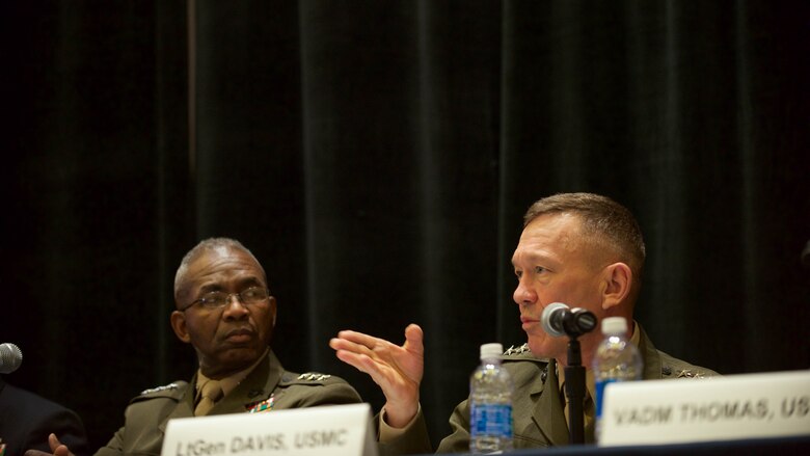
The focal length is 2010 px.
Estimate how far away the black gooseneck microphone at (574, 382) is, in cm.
421.9
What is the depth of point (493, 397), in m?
4.242
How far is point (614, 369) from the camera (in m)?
4.578
